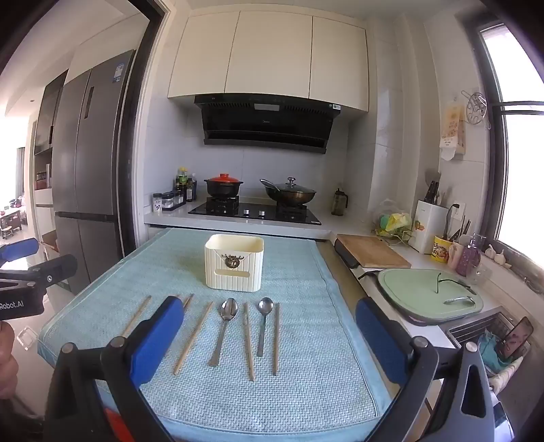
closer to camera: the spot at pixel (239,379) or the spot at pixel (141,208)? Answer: The spot at pixel (239,379).
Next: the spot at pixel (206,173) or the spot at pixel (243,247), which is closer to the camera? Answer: The spot at pixel (243,247).
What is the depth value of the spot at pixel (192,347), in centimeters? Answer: 35.1 cm.
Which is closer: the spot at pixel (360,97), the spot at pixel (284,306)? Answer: The spot at pixel (284,306).
